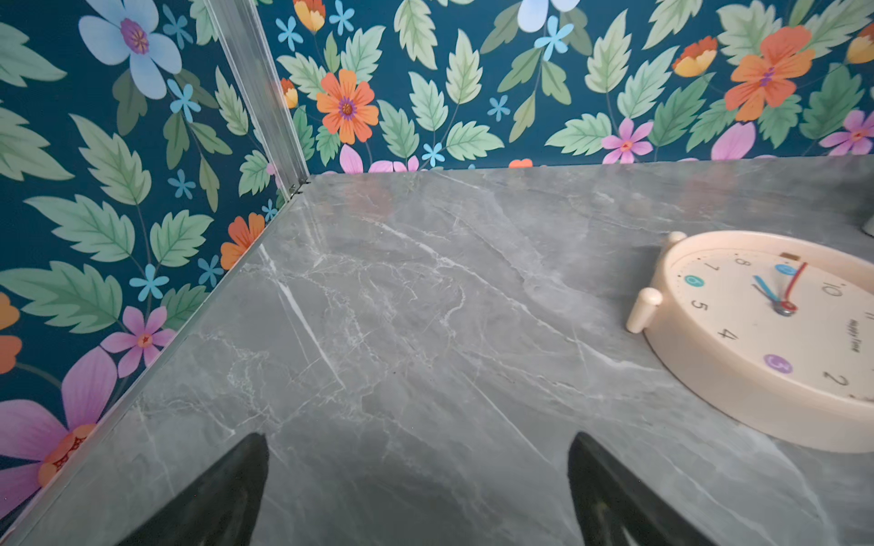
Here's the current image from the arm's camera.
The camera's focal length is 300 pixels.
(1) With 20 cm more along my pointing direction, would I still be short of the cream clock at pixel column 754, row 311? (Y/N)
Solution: N.
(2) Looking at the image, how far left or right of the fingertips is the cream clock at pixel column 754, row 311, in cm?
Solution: 19.5 right
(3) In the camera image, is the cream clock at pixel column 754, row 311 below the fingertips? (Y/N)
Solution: N.
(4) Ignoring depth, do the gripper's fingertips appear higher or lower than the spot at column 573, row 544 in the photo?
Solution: Higher.
